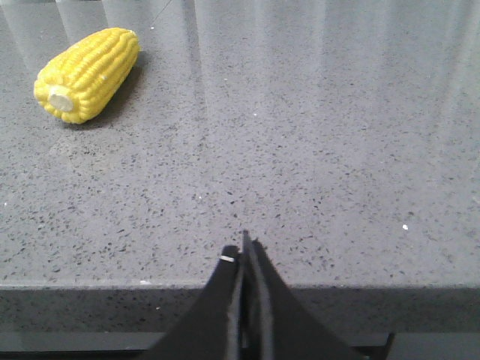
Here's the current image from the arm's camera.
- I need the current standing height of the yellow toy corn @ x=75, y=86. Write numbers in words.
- Two inches.
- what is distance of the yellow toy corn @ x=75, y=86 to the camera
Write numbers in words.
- Eleven inches.
